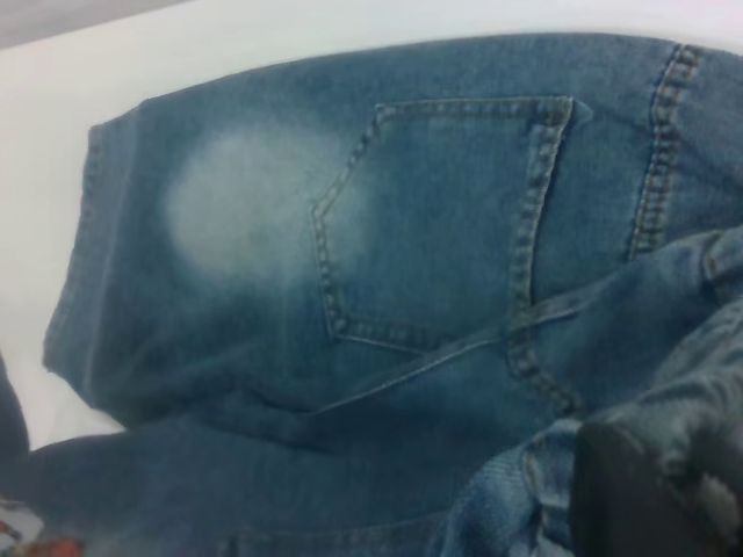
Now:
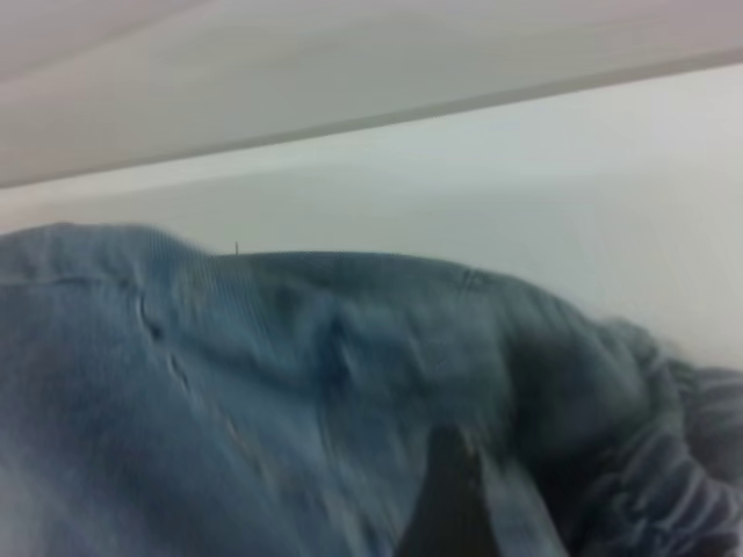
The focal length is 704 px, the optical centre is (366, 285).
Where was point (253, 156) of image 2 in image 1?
out of view
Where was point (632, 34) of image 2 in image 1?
out of view
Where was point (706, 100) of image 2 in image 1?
out of view
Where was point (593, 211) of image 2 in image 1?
out of view
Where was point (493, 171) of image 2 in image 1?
out of view
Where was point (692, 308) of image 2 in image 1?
out of view
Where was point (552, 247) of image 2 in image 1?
out of view
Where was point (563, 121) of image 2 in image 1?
out of view
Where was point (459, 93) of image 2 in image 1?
out of view
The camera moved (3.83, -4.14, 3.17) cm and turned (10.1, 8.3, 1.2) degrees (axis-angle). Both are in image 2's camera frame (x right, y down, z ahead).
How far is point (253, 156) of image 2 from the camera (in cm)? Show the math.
In image 1: out of view, so can't triangulate
Estimated depth ≈ 40.9 cm
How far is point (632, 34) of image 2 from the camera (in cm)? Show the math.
In image 1: out of view, so can't triangulate
Estimated depth ≈ 32.5 cm
